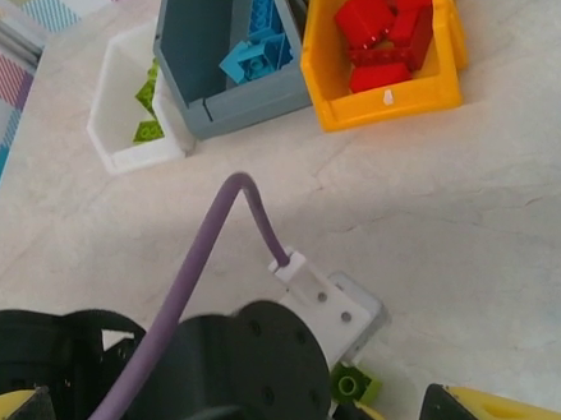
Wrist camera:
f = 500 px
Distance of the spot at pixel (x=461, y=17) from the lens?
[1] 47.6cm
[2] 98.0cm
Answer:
[1]
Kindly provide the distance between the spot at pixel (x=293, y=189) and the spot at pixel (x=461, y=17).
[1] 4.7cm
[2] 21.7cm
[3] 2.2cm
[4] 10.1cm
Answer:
[2]
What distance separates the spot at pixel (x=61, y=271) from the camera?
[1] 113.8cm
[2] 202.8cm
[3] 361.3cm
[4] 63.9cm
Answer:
[4]
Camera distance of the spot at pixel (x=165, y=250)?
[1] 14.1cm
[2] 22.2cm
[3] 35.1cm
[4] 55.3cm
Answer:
[4]
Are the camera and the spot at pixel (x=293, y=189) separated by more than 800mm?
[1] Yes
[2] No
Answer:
[2]
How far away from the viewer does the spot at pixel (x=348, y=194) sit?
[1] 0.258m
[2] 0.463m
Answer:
[2]
